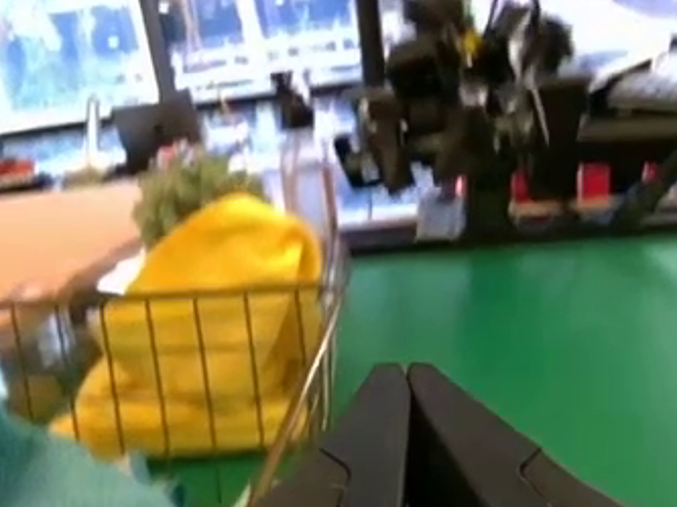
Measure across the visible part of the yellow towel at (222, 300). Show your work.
Physical span ≈ 17.7 cm
Opposite edges: (154, 454), (266, 203)
Span in the image = √((266 − 154)² + (454 − 203)²) = 275 px
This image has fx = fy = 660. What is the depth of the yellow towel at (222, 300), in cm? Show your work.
Depth = focal length × physical span ÷ span in the image = 660 × 17.7 ÷ 275 = 42.5 cm
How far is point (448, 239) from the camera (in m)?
0.754
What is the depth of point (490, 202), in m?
0.739
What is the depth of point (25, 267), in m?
0.899
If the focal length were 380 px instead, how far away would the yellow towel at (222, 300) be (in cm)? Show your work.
Depth = focal length × physical span ÷ span in the image = 380 × 17.7 ÷ 275 = 24.5 cm
